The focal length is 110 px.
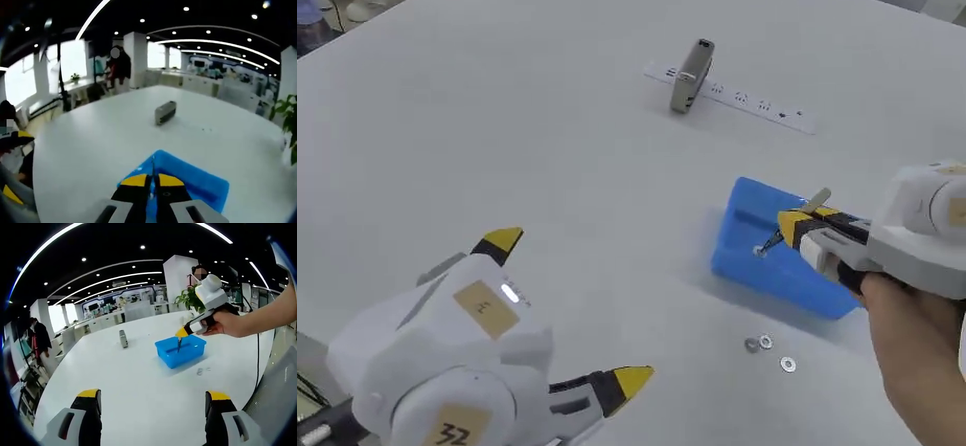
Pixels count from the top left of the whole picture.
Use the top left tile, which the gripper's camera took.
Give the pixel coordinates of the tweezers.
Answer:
[153, 167]

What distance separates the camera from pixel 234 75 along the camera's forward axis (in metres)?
3.446

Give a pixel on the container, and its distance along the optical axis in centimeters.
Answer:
[203,184], 15.7 centimeters

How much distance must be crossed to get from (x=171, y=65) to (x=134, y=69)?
291.9 centimetres

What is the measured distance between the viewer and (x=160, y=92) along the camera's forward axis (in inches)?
34.05

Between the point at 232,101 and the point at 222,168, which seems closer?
the point at 222,168

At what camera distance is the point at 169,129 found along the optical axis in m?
0.385

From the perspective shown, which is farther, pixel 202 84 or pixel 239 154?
pixel 202 84

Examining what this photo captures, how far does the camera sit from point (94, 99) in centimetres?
225.6

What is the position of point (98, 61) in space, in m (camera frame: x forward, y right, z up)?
(1.468, -0.801, 0.828)

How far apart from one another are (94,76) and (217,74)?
4839 mm

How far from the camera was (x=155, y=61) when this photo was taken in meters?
5.050

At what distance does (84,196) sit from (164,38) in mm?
5219

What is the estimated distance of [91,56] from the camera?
1.440 m

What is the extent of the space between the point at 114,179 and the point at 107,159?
6.8 cm

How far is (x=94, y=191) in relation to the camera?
0.163 metres

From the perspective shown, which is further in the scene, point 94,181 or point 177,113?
point 177,113

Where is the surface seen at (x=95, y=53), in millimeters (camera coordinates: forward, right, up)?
(1365, -815, 916)

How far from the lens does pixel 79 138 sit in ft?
1.087
